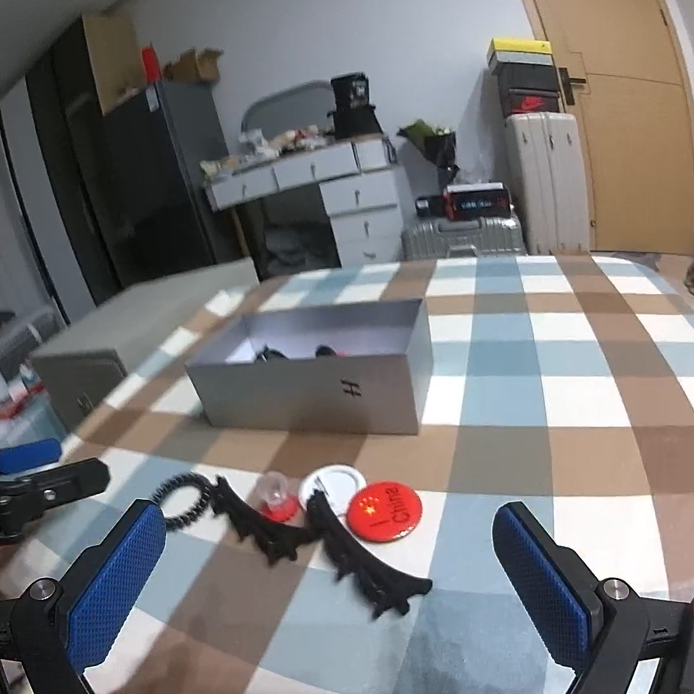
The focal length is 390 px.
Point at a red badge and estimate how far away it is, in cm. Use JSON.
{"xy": [382, 513], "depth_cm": 21.0}
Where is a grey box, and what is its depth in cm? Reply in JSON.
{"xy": [371, 389], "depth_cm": 25.8}
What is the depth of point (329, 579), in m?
0.19
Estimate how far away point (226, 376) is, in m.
0.29
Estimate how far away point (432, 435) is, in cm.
26.4
